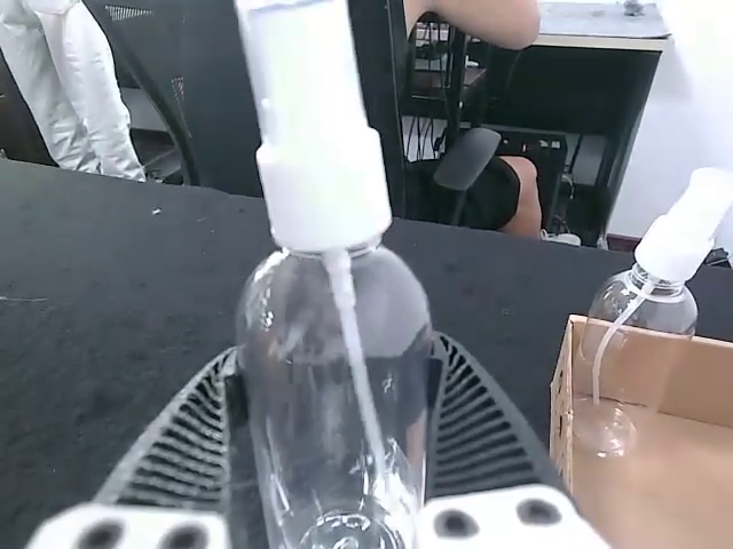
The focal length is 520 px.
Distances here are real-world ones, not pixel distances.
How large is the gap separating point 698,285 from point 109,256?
1.401 ft

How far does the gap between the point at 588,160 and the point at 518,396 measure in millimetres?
1421

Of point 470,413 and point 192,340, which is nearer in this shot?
point 470,413

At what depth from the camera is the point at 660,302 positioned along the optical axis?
0.226 m

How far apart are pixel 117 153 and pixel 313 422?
173.2cm

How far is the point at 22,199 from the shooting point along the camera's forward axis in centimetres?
47.4

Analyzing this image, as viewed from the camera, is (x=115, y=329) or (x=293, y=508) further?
(x=115, y=329)

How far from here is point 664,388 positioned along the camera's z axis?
256mm

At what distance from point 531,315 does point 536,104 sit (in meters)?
1.333

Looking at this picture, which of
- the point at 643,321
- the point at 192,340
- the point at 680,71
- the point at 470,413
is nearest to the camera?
the point at 470,413

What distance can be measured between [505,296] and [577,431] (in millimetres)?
108

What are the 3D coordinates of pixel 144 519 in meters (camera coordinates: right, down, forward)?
(-0.031, 0.036, 0.075)

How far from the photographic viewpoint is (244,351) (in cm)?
11.7

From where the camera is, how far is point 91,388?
0.946ft

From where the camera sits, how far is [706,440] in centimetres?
26.6

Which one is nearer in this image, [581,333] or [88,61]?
[581,333]

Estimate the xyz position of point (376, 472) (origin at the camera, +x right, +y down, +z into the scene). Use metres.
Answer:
(0.004, 0.047, 0.120)

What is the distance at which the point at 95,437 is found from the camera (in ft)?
0.863

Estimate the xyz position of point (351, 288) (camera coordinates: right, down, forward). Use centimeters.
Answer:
(-0.1, 0.4, 10.5)

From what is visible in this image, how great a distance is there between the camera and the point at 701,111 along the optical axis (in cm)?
133.7

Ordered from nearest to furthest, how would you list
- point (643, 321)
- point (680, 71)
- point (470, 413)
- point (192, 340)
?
point (470, 413) < point (643, 321) < point (192, 340) < point (680, 71)

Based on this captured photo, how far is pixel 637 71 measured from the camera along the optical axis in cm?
135.8

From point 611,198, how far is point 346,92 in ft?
5.198
